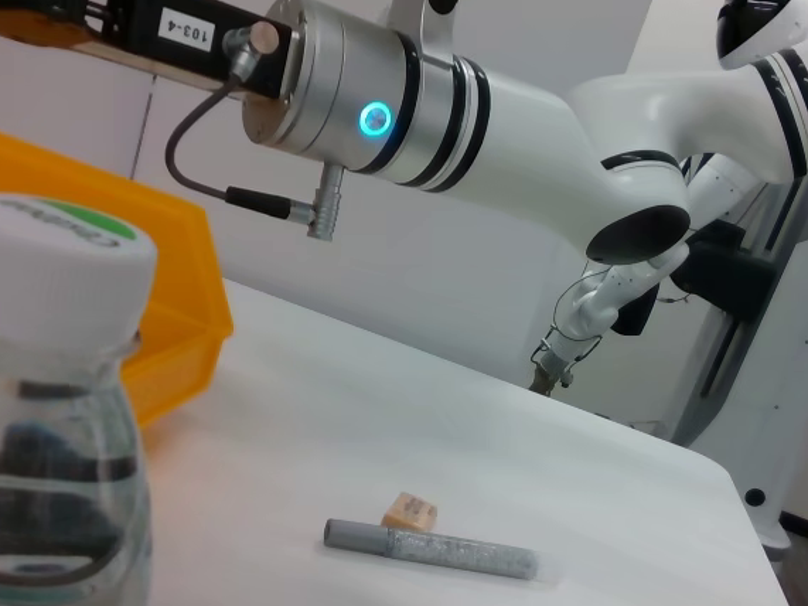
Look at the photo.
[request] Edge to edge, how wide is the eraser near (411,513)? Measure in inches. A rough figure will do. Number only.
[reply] 1
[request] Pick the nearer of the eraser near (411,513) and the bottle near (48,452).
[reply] bottle
